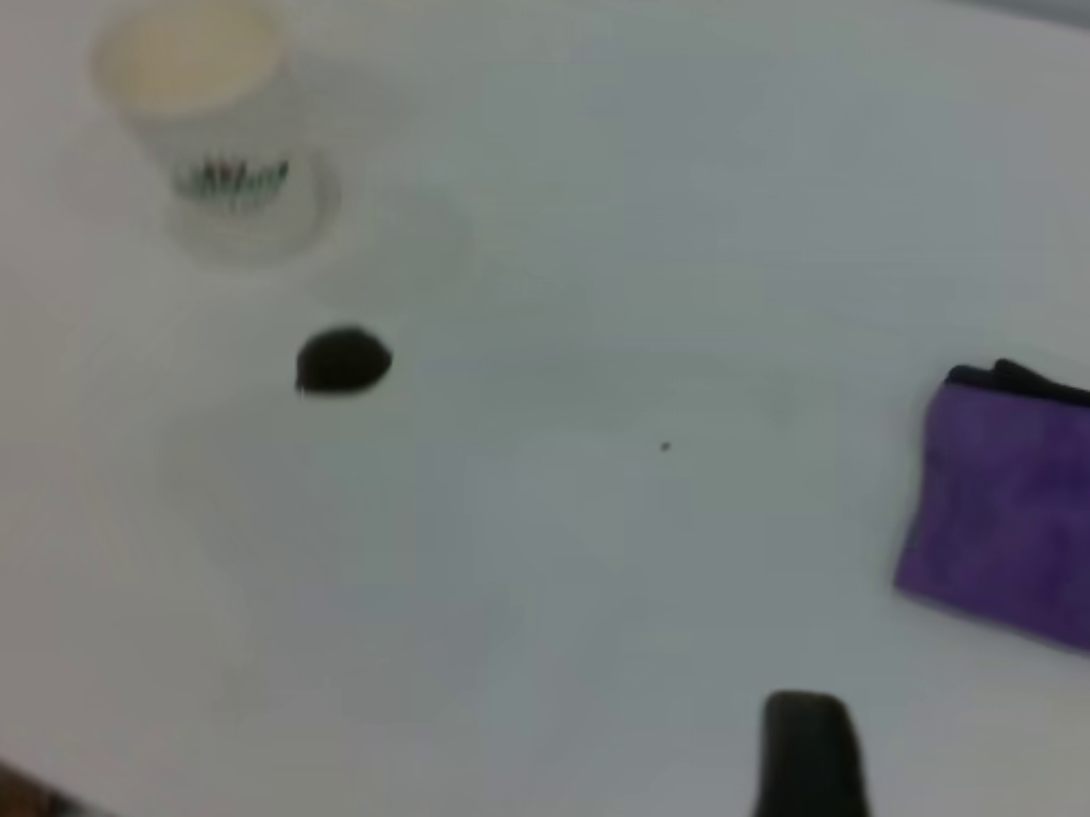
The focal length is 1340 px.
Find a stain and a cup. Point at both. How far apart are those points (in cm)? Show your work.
Stain: at (342, 362), depth ≈ 64.4 cm
Cup: at (212, 120), depth ≈ 59.2 cm
Difference across the image ≈ 11.4 cm
Depth difference = 64.4 - 59.2 = 5.2 cm
Straight-line distance = sqrt(difference across the image^2 + depth difference^2) = sqrt(11.4^2 + 5.2^2) = 12.5 cm
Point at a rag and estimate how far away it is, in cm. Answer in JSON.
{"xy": [1047, 514], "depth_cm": 55.7}
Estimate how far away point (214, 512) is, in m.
0.60
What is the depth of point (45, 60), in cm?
77.8
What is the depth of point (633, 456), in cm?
60.2
